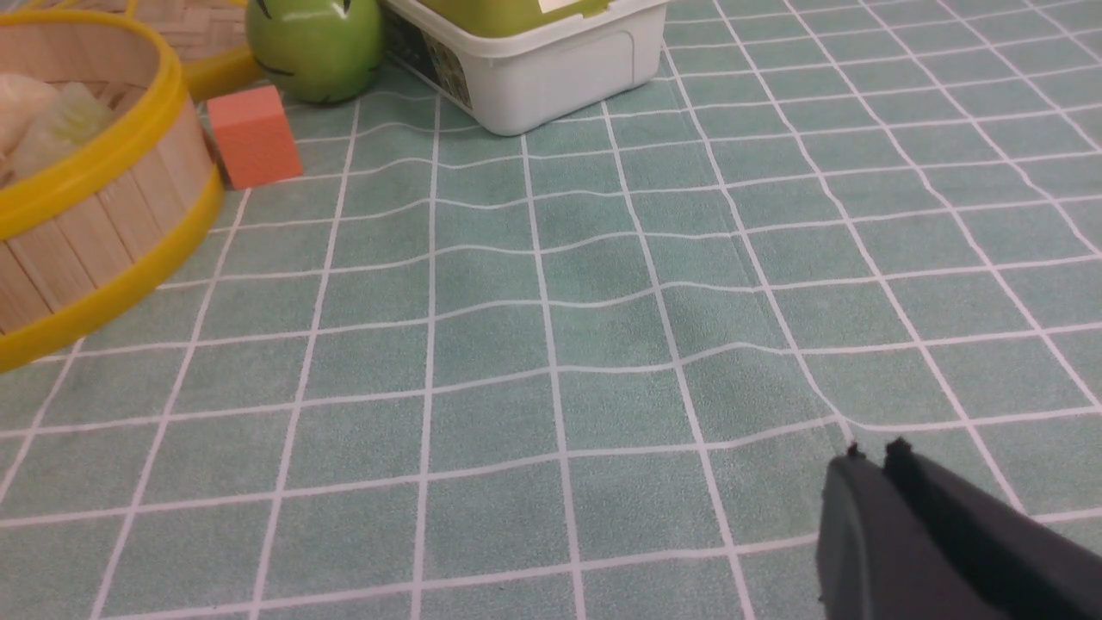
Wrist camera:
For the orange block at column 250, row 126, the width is 35 mm.
